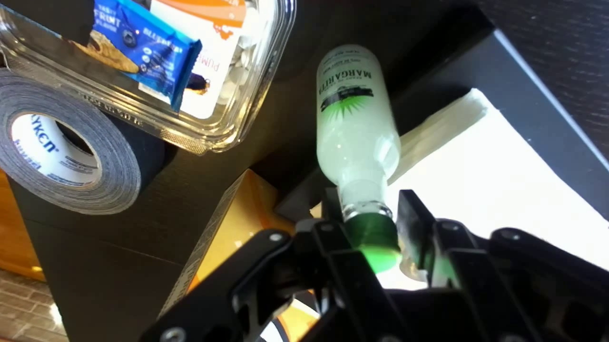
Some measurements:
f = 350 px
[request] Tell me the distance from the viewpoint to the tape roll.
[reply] That's 292 millimeters.
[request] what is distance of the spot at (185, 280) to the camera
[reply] The spot at (185, 280) sits about 227 millimeters away.
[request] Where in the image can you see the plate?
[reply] I don't see a plate.
